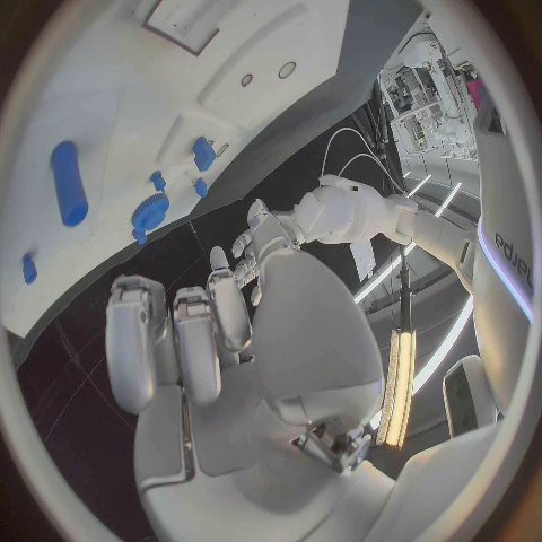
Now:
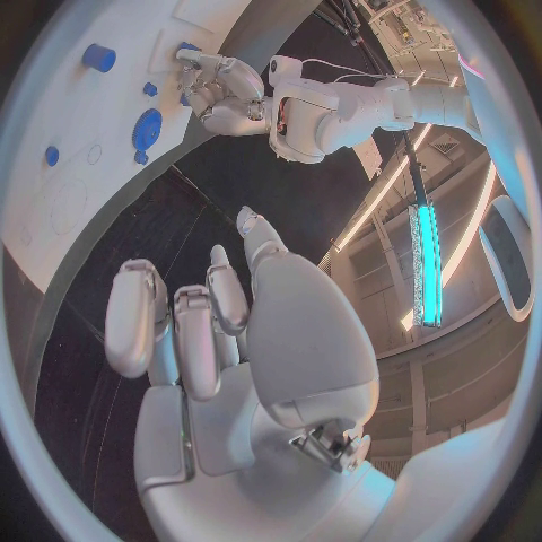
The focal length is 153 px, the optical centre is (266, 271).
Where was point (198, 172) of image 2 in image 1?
[201, 223]
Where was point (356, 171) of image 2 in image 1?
[350, 271]
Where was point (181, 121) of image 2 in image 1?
[189, 203]
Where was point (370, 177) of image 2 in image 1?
[362, 279]
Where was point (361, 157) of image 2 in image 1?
[357, 260]
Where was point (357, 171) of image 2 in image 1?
[351, 272]
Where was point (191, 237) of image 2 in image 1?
[177, 286]
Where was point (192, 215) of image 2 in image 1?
[184, 264]
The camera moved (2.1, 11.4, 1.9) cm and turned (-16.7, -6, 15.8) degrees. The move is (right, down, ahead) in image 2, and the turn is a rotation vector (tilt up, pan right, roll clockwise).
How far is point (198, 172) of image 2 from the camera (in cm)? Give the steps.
Match in image 1: (201, 223)
Lens distortion: too large to triangulate
Depth by eye ≈ 84.7 cm
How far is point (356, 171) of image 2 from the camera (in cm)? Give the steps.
Match in image 1: (350, 271)
Lens distortion: too large to triangulate
Depth by eye ≈ 98.5 cm
